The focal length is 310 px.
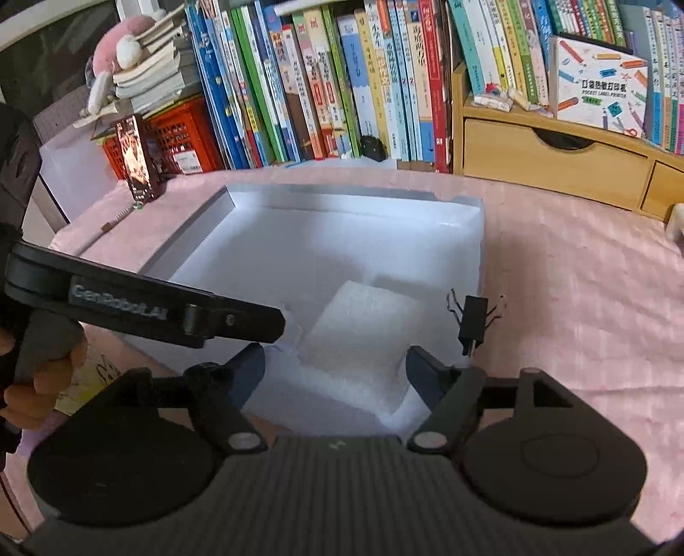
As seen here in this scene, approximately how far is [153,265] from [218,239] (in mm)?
84

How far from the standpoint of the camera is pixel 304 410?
0.614ft

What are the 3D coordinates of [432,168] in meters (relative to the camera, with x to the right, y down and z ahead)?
(0.126, -0.138, 0.396)

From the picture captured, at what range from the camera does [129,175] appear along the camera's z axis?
1.607 feet

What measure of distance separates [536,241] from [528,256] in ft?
0.083

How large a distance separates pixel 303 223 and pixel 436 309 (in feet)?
0.565

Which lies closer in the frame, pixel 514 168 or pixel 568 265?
pixel 568 265

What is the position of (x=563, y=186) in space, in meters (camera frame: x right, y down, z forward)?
(0.260, -0.099, 0.291)

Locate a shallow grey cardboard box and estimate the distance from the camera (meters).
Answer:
(201, 227), 0.349 meters

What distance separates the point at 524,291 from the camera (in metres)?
0.224

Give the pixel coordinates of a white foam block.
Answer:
(364, 338)

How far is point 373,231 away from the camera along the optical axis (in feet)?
0.996

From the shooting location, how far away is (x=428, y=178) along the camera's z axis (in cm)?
36.6

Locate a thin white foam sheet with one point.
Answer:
(325,398)

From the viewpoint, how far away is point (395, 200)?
11.86 inches

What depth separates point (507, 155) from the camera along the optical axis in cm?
30.5

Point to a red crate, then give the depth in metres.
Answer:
[180, 137], 0.467 metres

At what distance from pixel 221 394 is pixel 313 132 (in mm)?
434

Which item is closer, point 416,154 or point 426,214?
point 426,214

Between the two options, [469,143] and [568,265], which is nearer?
[568,265]

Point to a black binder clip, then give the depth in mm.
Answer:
(473,321), 179 mm

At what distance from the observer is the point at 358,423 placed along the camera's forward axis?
0.573ft
